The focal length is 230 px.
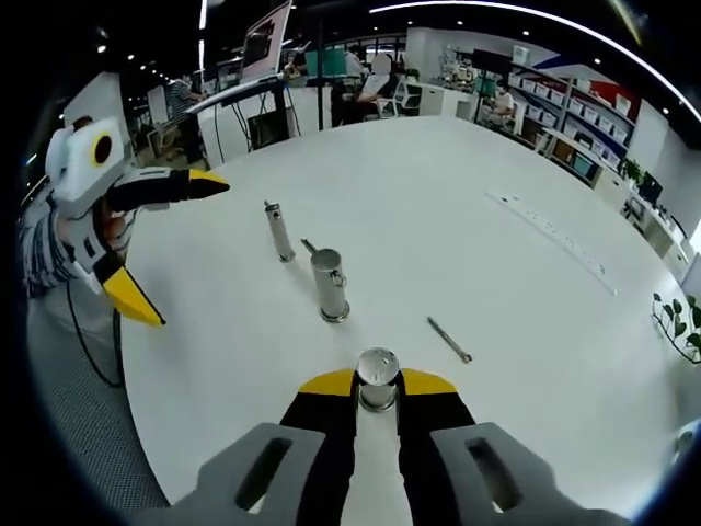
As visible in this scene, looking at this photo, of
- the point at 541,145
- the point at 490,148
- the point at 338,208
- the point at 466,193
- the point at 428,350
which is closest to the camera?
the point at 428,350

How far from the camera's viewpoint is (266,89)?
448mm

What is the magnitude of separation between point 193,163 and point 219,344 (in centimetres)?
348.2

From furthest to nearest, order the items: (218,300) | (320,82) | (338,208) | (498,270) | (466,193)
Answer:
1. (320,82)
2. (466,193)
3. (338,208)
4. (498,270)
5. (218,300)

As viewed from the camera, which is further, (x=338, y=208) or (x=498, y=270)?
(x=338, y=208)

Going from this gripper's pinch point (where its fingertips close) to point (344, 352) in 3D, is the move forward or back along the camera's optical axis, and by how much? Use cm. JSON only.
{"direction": "forward", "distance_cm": 4.6}

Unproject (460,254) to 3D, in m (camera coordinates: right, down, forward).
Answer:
(0.108, -0.015, 0.244)

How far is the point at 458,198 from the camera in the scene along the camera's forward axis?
0.321m

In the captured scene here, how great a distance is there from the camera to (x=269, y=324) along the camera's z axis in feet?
0.602

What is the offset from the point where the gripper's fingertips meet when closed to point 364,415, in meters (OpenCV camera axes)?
(-0.004, 0.042, 0.013)

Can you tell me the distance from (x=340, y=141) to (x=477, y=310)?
456mm

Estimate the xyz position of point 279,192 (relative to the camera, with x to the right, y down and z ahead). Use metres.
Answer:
(-0.127, -0.115, 0.322)

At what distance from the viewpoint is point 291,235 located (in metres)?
0.258

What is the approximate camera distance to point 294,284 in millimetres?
212

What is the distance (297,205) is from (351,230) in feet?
0.305

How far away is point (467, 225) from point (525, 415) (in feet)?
0.773

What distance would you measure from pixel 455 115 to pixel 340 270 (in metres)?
3.630

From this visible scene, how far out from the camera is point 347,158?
1.324 feet

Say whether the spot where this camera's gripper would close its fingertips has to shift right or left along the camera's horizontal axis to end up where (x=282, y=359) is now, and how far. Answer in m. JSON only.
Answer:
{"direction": "left", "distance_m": 0.068}

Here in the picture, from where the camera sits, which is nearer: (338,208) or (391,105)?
(338,208)

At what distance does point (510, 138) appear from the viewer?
2.917m

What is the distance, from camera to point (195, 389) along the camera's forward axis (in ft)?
0.445

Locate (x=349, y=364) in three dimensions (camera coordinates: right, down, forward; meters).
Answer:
(-0.011, 0.073, 0.165)

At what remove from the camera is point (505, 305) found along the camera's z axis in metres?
0.200

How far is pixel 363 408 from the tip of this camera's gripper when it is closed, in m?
0.041

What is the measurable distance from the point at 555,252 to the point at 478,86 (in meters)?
3.865
